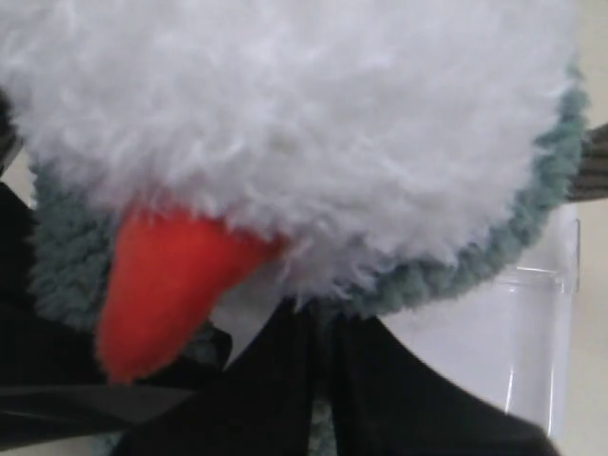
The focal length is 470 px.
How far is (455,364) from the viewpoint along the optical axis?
20.8cm

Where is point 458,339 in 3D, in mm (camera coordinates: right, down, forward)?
(70, 59, 212)

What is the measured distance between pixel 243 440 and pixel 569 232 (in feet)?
0.728

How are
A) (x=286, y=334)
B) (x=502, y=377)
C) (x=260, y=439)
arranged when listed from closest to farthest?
1. (x=260, y=439)
2. (x=286, y=334)
3. (x=502, y=377)

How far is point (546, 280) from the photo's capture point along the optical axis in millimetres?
216

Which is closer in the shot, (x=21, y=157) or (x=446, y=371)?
(x=446, y=371)

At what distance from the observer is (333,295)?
9.5 cm

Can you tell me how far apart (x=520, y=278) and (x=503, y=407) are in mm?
57

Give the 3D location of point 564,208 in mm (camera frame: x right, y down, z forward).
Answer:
(129, 0, 233)

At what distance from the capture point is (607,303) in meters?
0.216

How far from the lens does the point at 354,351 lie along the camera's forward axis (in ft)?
0.270

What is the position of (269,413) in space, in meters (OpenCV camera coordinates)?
(-0.004, 0.027, 0.061)

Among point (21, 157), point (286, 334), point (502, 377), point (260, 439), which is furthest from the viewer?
point (21, 157)

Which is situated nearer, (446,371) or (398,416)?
(398,416)

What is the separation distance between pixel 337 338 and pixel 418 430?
0.115 ft

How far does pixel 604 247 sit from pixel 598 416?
77 mm

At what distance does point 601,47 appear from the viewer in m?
0.268

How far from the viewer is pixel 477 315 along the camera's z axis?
215mm

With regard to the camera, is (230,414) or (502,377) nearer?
(230,414)

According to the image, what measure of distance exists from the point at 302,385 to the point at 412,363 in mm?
19

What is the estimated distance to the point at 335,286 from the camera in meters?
0.094

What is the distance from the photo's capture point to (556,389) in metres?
0.203
